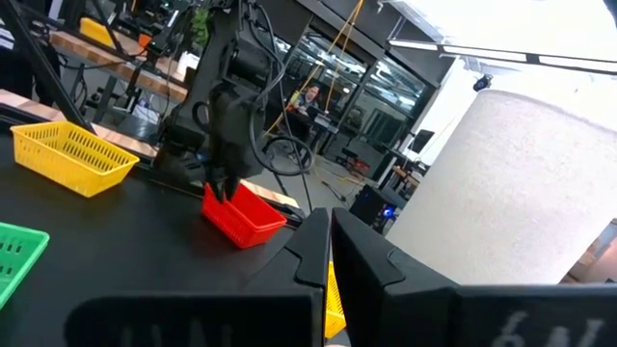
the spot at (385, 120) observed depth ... 491 centimetres
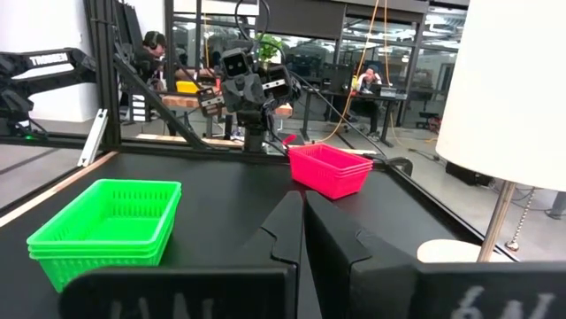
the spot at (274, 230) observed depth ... 7 centimetres
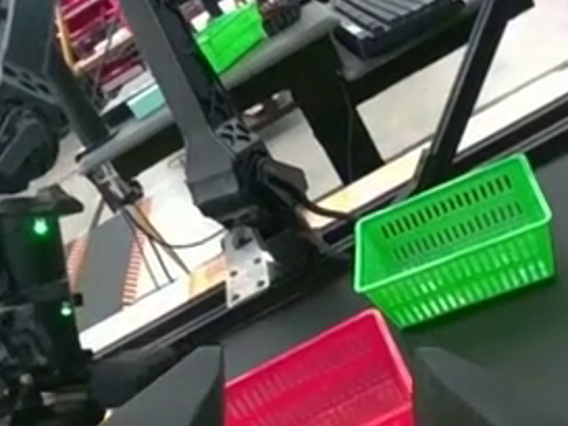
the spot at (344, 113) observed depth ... 106 centimetres
